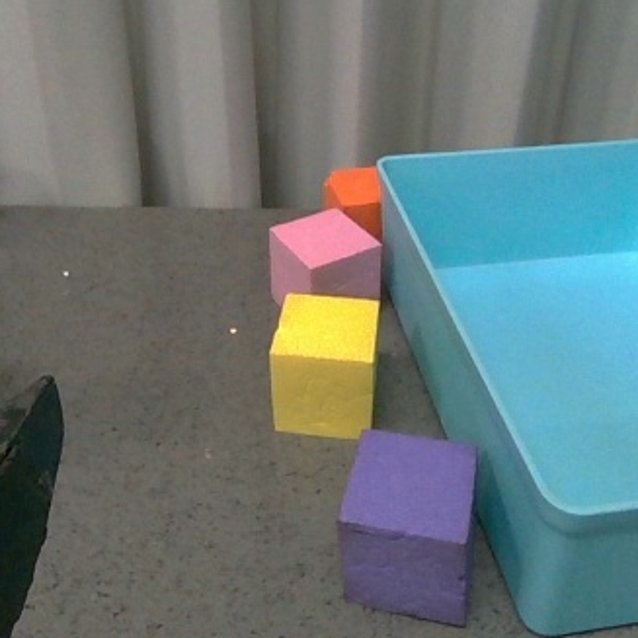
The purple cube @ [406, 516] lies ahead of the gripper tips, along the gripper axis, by 15.6 centimeters.
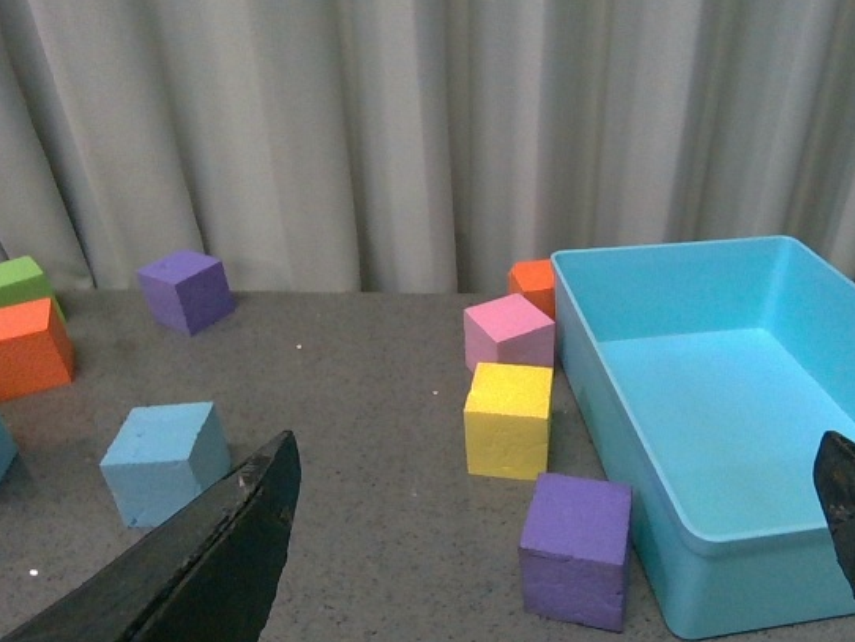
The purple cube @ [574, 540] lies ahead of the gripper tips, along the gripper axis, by 15.8 centimeters.
